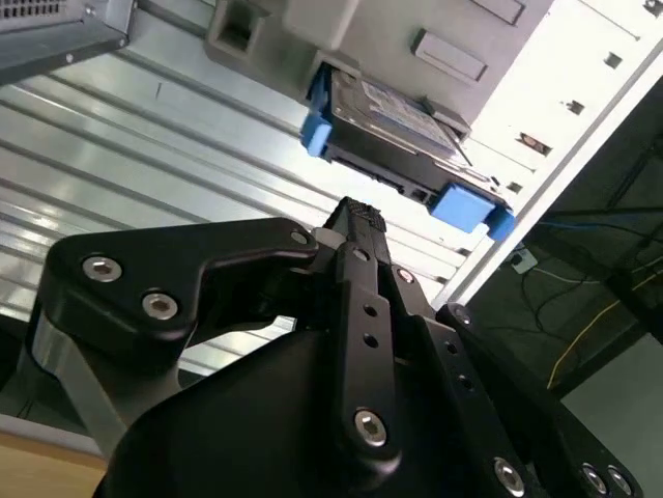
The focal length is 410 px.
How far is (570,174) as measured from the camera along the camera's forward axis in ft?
1.202

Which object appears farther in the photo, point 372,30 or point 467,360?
point 372,30

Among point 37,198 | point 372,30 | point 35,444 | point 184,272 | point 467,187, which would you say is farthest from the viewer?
point 35,444

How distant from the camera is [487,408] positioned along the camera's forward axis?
82 millimetres

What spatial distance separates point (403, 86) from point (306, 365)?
0.282 m

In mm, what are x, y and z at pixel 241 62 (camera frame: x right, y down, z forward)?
(-67, -140, 313)

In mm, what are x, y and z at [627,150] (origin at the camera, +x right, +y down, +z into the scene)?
(858, -274, 1171)

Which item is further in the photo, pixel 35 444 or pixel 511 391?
pixel 35 444

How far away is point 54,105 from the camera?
0.334m

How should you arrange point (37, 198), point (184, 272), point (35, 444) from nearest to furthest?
point (184, 272), point (37, 198), point (35, 444)

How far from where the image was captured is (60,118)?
0.340m

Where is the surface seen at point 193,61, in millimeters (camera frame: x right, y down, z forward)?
(-106, -143, 316)

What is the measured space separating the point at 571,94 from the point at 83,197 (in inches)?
17.18

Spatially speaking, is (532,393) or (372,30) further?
(372,30)

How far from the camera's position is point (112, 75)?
0.321 m

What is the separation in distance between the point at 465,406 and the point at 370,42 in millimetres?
284

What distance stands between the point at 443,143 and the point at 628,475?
0.190m

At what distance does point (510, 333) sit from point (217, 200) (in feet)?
4.871

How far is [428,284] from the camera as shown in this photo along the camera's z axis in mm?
436

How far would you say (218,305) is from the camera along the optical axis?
10.1cm

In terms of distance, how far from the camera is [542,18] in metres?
0.293

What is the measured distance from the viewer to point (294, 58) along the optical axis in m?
0.310

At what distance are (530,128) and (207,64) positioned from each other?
0.270 metres
